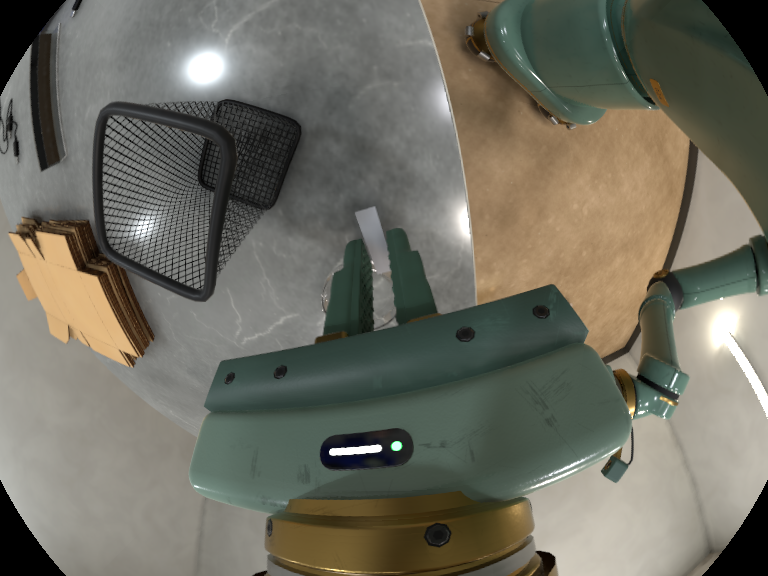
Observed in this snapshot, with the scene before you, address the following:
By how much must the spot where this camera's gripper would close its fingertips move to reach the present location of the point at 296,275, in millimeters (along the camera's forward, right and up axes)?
(41, -65, -14)

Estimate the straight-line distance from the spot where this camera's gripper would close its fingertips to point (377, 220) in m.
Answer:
0.02

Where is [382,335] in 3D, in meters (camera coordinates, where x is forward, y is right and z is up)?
(0.067, 0.000, -0.012)

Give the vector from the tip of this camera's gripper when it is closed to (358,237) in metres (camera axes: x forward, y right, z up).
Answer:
(0.025, -0.015, 0.012)

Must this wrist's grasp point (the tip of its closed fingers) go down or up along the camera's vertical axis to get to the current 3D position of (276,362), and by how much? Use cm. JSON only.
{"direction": "down", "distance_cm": 4.5}

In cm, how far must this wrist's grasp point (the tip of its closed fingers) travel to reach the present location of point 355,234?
3.2

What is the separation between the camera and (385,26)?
0.09m

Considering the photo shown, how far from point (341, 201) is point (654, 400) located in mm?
364

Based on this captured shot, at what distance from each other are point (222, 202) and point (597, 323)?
2204 mm

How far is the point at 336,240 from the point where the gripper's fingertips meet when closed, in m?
0.04

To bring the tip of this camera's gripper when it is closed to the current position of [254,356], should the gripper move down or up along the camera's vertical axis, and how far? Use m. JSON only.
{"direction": "down", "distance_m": 0.045}

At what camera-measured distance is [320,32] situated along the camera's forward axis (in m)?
0.09

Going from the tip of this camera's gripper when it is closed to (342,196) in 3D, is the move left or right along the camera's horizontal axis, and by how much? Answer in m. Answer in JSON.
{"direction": "left", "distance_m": 0.023}

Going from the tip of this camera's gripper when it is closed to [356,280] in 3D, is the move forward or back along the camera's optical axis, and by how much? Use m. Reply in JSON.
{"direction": "back", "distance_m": 0.037}

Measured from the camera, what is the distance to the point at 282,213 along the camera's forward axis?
16.1 cm

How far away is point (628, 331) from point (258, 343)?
2.81 metres

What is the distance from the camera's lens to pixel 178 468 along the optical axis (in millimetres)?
1554

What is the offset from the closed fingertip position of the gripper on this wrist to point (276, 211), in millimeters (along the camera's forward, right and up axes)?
(9, -70, 28)

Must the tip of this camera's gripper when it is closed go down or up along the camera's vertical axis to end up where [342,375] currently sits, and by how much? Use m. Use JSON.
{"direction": "down", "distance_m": 0.044}

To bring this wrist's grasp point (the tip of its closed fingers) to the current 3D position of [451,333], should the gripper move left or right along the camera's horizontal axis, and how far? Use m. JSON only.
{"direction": "right", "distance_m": 0.019}
